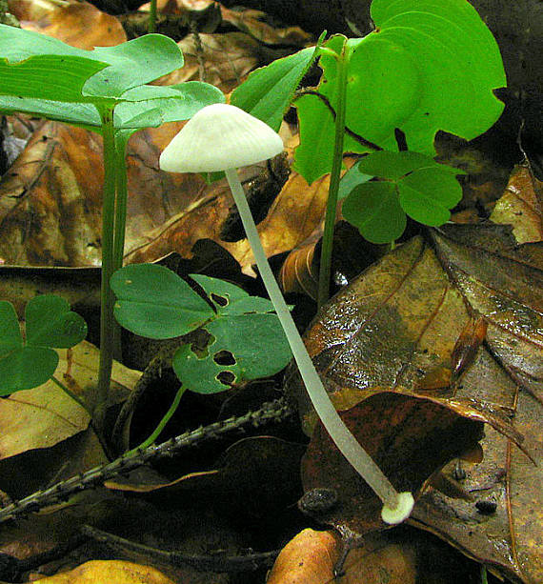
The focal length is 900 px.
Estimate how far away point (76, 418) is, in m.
0.188
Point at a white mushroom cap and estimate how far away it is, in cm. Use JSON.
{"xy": [220, 141], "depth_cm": 13.9}
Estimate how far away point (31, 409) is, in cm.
19.1
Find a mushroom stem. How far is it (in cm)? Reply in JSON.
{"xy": [313, 380], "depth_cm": 15.1}
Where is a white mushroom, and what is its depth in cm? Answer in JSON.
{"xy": [231, 152], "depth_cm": 13.8}
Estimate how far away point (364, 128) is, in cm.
21.3
